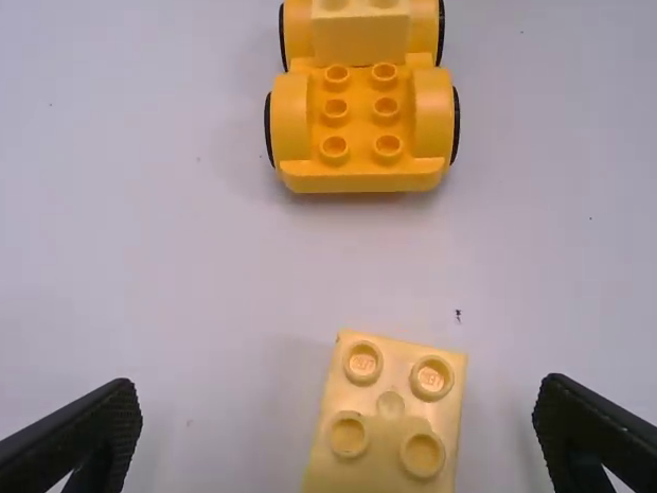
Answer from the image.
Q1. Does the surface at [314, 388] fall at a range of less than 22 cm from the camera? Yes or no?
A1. Yes.

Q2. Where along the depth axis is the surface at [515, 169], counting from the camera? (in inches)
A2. Roughly 5.7 in.

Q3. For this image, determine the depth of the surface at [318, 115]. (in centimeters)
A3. I'd say 13.4 cm.

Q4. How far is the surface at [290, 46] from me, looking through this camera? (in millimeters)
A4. 150 mm, roughly.

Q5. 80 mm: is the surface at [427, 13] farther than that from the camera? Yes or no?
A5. Yes.

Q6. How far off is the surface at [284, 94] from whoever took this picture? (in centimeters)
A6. Somewhere near 12.6 cm.

